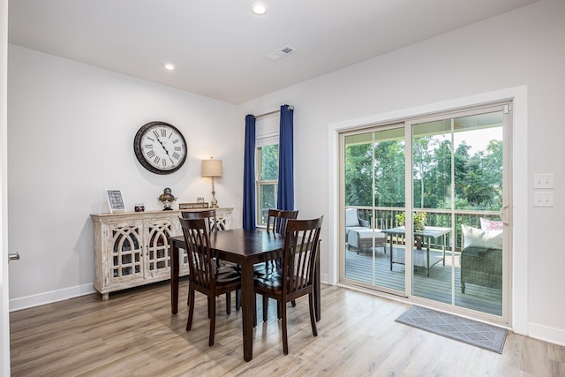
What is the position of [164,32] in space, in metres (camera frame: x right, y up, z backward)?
(-1.15, 1.53, -2.80)

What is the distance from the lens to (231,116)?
16.9 ft

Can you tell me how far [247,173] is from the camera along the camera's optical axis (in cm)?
475

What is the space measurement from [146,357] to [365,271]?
253cm

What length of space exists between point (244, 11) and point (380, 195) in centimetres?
240

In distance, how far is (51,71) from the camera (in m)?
3.28

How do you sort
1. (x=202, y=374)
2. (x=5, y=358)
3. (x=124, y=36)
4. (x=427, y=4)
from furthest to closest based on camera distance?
(x=124, y=36), (x=427, y=4), (x=202, y=374), (x=5, y=358)

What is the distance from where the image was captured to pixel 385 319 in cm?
275

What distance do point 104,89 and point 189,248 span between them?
2584mm

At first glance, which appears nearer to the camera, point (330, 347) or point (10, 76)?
point (330, 347)

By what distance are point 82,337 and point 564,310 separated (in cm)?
396

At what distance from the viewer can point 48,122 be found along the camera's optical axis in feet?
10.7

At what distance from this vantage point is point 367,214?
11.7 feet

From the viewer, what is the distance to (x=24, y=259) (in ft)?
10.2

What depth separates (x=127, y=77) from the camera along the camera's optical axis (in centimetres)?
383

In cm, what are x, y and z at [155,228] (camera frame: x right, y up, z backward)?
(-162, -51, -366)

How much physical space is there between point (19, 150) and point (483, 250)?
4861 millimetres

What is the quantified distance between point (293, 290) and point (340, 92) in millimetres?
2554

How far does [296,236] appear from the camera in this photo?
2238mm

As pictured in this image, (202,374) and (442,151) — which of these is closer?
(202,374)

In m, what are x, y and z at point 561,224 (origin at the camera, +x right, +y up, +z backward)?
(2.22, -0.29, -2.28)

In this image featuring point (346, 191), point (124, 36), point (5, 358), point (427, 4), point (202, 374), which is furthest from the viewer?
point (346, 191)

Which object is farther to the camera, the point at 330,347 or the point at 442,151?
the point at 442,151
